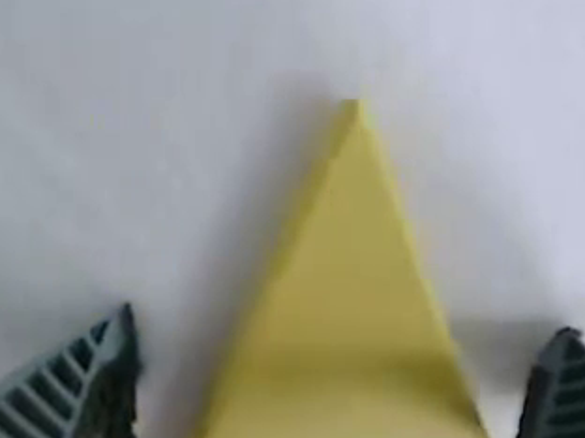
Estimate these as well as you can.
Compute the depth of the spot at pixel column 473, row 193 in camera coordinates.
A) 13 cm B) 7 cm
=> A
Work out how far the spot at pixel column 274, row 111 is from the camera's viewpoint.
A) 12 cm B) 3 cm C) 6 cm D) 24 cm
=> A
Depth estimate for the spot at pixel column 250, row 4, please.
A) 8 cm B) 6 cm C) 11 cm D) 4 cm
=> C
For this image, determine the depth of the spot at pixel column 165, row 204.
A) 12 cm B) 7 cm C) 22 cm D) 38 cm
=> A
Distance of the spot at pixel column 130, row 246 from the lens?
A) 9 cm B) 12 cm
=> B
What's the length of the vector from the spot at pixel column 306, row 350 to the spot at pixel column 180, row 210?
A) 3 cm B) 1 cm C) 6 cm
=> A
Determine whether the spot at pixel column 180, row 210 is positioned at a distance of less than 20 cm from the camera.
A) No B) Yes
=> B
depth from camera for the spot at pixel column 306, row 350
A) 7 cm B) 13 cm C) 4 cm
=> B
